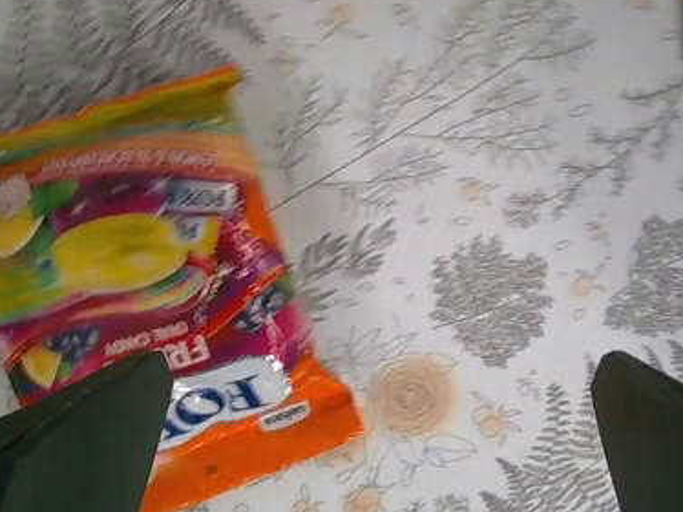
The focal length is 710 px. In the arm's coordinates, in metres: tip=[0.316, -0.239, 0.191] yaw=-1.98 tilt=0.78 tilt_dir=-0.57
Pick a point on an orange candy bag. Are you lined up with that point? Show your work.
Orange candy bag: at (136, 313)
Where the gripper would land if lowered vertically: (326, 274)
Gap right in the image ≈ -0.079 m
Gap up in the image ≈ -0.012 m
Image right, in the arm's axes = (cos(yaw), sin(yaw)) = (cos(-1.98), sin(-1.98)) = (-0.398, -0.917)
Image up, in the arm's axes = (-sin(yaw), cos(yaw)) = (0.917, -0.398)
Move = gap right × image right + gap up × image up = -0.079 × (-0.398, -0.917) + (-0.012) × (0.917, -0.398) = (0.020, 0.077) m
Target = tip + move = (0.316, -0.239) + (0.020, 0.077) = (0.336, -0.162) m
Distance to move = √(0.020² + 0.077²) = 0.080 m
Lined up (within 0.02 m)? 0.080 ≥ 0.02, so no
